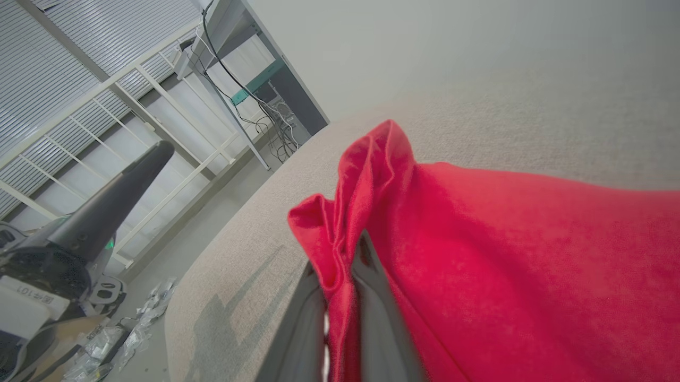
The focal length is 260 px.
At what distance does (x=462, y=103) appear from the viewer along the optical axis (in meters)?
0.274

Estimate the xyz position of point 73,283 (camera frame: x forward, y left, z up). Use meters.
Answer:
(0.136, 0.144, -0.039)

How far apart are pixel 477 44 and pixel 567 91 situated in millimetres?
418

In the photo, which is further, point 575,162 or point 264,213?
point 264,213

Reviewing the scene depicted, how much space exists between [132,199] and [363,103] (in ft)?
2.472

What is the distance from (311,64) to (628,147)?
0.845 metres

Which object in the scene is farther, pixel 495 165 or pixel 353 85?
pixel 353 85

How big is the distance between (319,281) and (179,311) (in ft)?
1.217

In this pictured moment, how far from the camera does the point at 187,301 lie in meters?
0.362

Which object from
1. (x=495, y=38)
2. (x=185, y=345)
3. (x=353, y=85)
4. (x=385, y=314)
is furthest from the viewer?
(x=353, y=85)

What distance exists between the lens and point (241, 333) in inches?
9.15

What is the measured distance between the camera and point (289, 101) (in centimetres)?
150.0

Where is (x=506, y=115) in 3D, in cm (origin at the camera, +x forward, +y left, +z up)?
(21.1, -13.7, 7.8)

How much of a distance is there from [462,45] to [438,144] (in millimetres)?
441

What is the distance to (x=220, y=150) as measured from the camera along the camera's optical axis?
7.211ft

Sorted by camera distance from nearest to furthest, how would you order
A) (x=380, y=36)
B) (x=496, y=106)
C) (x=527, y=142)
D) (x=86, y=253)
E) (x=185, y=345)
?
1. (x=86, y=253)
2. (x=527, y=142)
3. (x=496, y=106)
4. (x=185, y=345)
5. (x=380, y=36)

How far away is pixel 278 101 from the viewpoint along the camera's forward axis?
1517mm

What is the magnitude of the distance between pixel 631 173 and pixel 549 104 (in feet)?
0.311

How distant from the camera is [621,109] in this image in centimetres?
15.0

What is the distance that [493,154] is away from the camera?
0.613ft

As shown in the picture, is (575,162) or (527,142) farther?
(527,142)

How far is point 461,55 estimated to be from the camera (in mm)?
551

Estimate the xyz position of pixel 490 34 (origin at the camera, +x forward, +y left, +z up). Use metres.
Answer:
(0.473, -0.280, 0.328)
